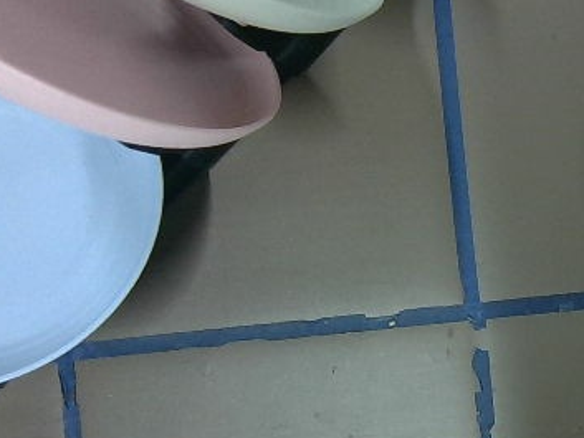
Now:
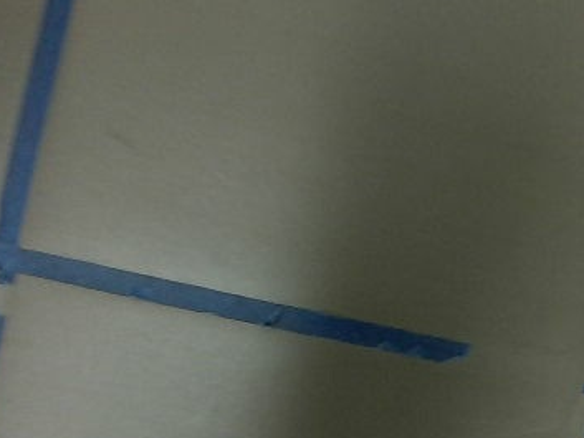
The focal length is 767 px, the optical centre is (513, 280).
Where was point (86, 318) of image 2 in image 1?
[536, 335]
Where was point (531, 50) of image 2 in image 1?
out of view
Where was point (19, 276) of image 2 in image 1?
[487, 321]
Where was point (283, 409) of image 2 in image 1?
out of view
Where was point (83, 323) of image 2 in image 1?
[535, 339]
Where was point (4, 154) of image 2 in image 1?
[453, 245]
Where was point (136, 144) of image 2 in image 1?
[531, 210]
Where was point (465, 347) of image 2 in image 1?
out of view
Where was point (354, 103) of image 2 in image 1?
out of view
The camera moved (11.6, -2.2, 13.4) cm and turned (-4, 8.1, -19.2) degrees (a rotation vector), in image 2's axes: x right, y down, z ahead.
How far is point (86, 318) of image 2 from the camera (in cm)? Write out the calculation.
Match in image 1: (536, 335)
Lens distortion: small
With the camera's turn undone = (536, 335) rotated by (4, -8.1, 19.2) degrees = (419, 269)
Disparity in x = 419 - 86 = 333 px
Pixels from centre = 419 - 513 = -94 px
Depth = (focal length · move right - pixels from centre · move ahead) / disparity = (767 · 11.6 - (-94) · 13.4) / 333 = (8897.2 - (-1259.6)) / 333 = 10156.8 / 333 = 30.5 cm
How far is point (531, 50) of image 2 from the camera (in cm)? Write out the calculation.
Match in image 1: out of view, so can't triangulate
Depth ≈ 31.5 cm
